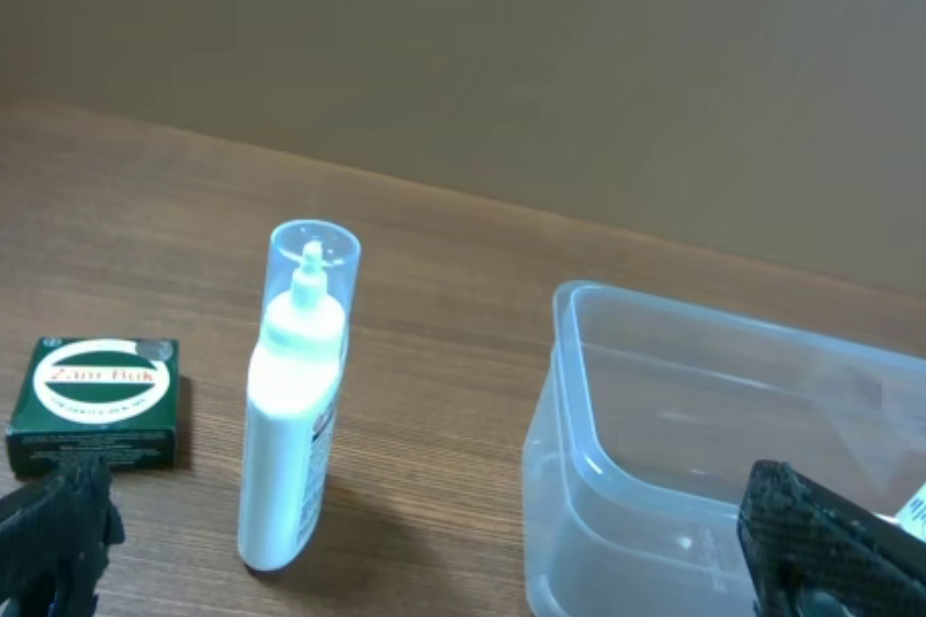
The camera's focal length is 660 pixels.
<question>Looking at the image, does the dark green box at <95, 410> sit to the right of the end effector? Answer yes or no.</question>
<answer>no</answer>
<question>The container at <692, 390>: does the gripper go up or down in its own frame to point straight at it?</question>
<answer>For pointing at the container at <692, 390>, the required vertical shift in the tool frame is down.</answer>
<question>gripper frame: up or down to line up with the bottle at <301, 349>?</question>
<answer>In gripper coordinates, the vertical direction toward the bottle at <301, 349> is down.</answer>
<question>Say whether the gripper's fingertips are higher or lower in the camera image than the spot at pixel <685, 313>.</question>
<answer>In the camera image, the gripper's fingertips appear lower than the spot at pixel <685, 313>.</answer>
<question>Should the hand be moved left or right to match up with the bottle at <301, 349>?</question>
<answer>Left!</answer>
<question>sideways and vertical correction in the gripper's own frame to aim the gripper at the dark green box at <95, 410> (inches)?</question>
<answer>Move the gripper 5.6 inches to the left and 4.1 inches down.</answer>
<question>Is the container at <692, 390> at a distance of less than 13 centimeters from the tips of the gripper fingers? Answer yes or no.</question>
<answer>no</answer>
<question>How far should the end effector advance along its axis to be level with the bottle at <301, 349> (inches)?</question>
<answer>4.2 inches more.</answer>
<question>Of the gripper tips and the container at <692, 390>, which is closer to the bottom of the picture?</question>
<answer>The gripper tips are closer to the bottom edge than the container at <692, 390>.</answer>
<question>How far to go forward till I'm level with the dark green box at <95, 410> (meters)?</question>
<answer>The dark green box at <95, 410>: 0.149 meters.</answer>
